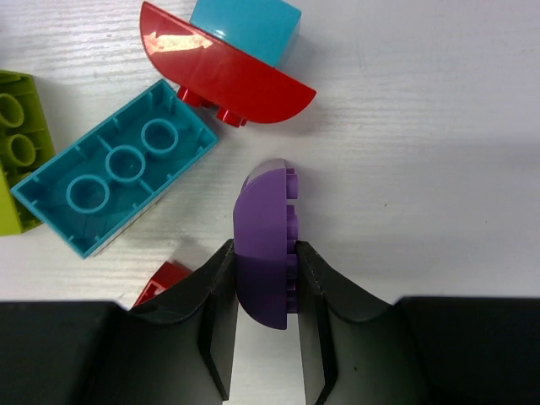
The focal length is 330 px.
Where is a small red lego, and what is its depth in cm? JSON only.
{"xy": [214, 73], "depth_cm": 10.8}
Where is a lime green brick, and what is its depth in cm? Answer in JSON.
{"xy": [27, 148], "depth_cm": 13.7}
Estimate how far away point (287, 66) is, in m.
0.136
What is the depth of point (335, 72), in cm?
13.6
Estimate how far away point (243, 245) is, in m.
0.122
